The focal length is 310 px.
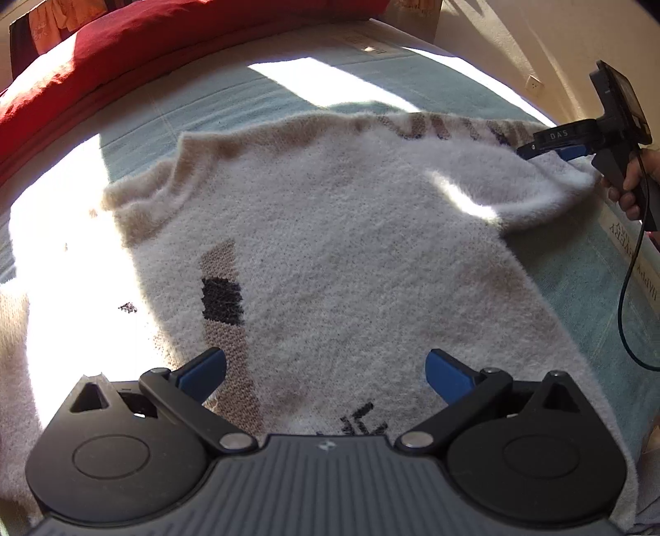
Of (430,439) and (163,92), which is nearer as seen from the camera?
(430,439)

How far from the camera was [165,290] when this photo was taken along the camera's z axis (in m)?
0.191

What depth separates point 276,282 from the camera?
194 millimetres

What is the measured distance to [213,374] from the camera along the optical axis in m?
0.122

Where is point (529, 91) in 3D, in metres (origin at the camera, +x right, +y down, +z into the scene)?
(0.997, -0.925, 1.071)

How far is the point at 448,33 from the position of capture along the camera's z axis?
121.4 centimetres

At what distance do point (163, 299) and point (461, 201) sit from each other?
23.6 centimetres

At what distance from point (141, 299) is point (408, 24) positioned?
218.5cm

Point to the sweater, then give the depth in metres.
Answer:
(330, 248), 0.207 metres

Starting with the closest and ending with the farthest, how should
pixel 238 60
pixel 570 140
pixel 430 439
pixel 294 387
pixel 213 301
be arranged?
pixel 430 439, pixel 294 387, pixel 213 301, pixel 570 140, pixel 238 60

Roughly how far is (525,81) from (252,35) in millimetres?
1365

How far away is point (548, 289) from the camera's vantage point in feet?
0.702

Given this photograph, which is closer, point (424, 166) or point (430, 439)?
point (430, 439)

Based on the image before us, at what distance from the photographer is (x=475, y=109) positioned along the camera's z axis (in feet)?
1.190

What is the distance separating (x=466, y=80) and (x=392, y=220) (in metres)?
0.420

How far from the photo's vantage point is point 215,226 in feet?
0.712

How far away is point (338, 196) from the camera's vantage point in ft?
0.757

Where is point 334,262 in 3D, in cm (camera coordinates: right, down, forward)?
(0.4, -1.1, 20.2)
